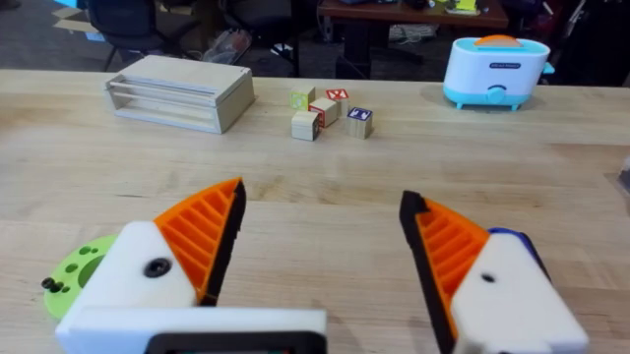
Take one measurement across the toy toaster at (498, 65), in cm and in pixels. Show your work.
Physical size ≈ 10.0 cm
Opposite edges: (498, 104), (499, 35)
Size in pixels = sqrt((499 - 498)^2 + (104 - 35)^2) = 69 px
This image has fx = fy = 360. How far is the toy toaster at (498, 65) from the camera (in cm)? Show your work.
Distance = focal length * physical size / size in pixels = 360 * 10.0 / 69 = 52.2 cm
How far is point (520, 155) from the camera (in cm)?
47.2
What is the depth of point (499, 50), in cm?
50.8
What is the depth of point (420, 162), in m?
0.46
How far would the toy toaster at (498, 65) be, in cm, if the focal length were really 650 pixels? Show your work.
Distance = focal length * physical size / size in pixels = 650 * 10.0 / 69 = 94.2 cm
